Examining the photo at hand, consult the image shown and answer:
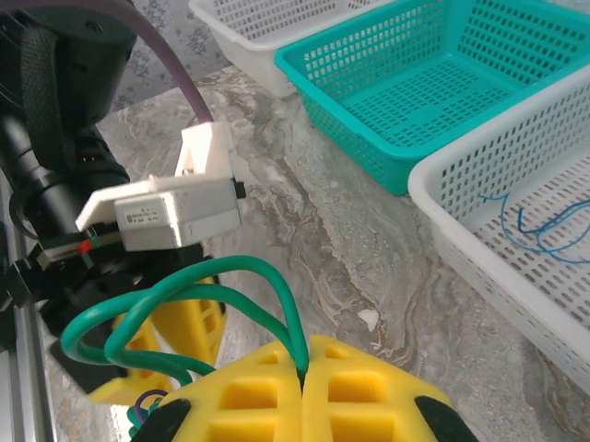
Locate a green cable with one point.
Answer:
(231, 265)

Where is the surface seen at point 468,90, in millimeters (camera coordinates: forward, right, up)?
(535, 259, 196)

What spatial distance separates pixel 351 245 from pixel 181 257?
231mm

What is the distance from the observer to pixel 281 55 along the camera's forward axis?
45.4 centimetres

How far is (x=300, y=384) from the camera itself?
68 mm

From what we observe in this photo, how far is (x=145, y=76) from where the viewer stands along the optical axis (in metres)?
0.656

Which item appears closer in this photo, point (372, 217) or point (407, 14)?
point (372, 217)

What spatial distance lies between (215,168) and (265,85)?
447 mm

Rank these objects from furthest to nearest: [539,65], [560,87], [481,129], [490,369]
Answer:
[539,65] > [560,87] > [481,129] > [490,369]

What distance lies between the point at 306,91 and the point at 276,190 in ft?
0.411

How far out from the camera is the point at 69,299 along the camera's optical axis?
7.03 inches

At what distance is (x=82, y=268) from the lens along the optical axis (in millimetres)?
169

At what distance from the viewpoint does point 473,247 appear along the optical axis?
26.2cm

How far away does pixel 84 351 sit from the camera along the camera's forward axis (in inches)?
3.36

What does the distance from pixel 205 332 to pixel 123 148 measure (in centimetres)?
42.9

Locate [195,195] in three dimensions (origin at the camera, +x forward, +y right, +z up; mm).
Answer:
(150, -42, 11)

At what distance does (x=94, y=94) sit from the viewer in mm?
174

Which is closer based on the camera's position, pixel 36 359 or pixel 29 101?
pixel 29 101
